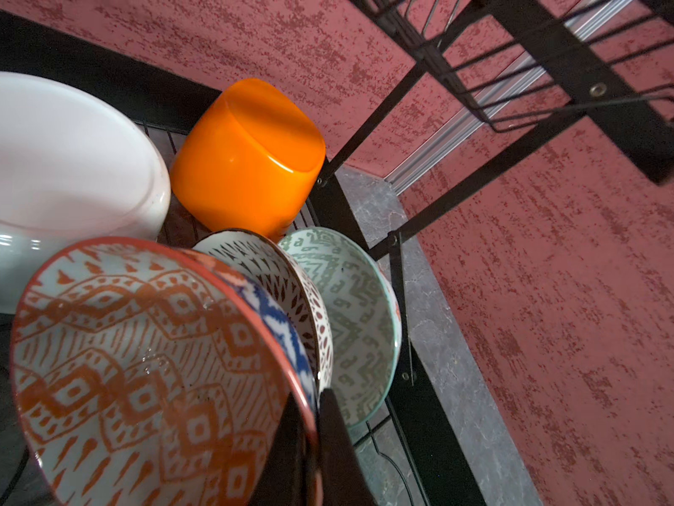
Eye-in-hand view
How long would a straight line from the white bowl located at (17, 175) to the spot at (75, 165) be in cm? A rough figure will do.
Answer: Best guess: 2 centimetres.
is the spot at (588, 64) nearer to camera compared to the spot at (48, 367)
Answer: no
How much deeper does the orange bowl located at (248, 157) sit in the image than the red-and-white bowl located at (126, 350) in cm? A rough figure will do.
Answer: About 5 centimetres.
How far into the scene is the spot at (75, 165), counting from the camera in cm? A rough figure will do.
Answer: It's roughly 12 centimetres from the lens.
The spot at (206, 191): less than 10 centimetres from camera?
Answer: no
Give an estimate of the distance between the red-and-white bowl located at (126, 350) and the orange bowl located at (248, 157). (Unit: cm) A rough figure will do.
Answer: The distance is about 12 centimetres.
